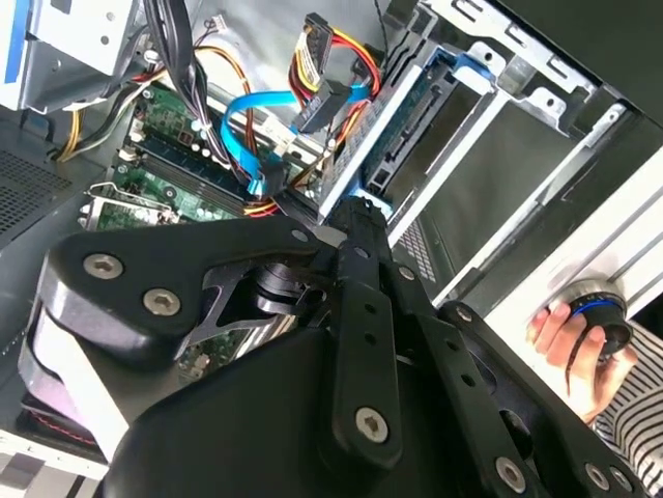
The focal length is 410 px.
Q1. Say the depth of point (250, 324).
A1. Somewhere near 4.2in.

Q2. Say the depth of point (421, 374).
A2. Somewhere near 3.5in.

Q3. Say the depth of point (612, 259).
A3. Somewhere near 16.2in.

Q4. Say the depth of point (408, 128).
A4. Somewhere near 7.7in.

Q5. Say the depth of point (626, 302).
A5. Somewhere near 17.2in.

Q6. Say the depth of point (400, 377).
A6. Somewhere near 3.4in.

